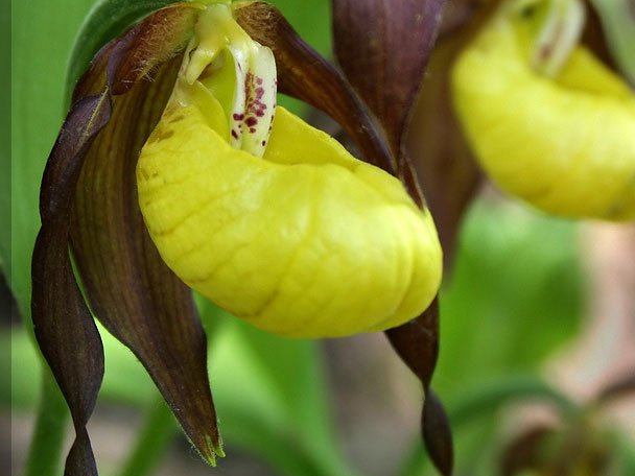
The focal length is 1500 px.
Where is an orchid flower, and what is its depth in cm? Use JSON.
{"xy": [241, 158], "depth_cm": 14.9}
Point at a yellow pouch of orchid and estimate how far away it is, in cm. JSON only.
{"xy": [283, 224], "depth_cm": 14.2}
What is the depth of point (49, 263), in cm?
14.7
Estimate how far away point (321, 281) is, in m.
0.14
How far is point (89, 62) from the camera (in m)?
0.15
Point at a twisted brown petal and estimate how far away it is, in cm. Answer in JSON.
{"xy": [112, 259], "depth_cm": 16.0}
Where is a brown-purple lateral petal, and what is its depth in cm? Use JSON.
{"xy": [69, 318], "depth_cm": 15.0}
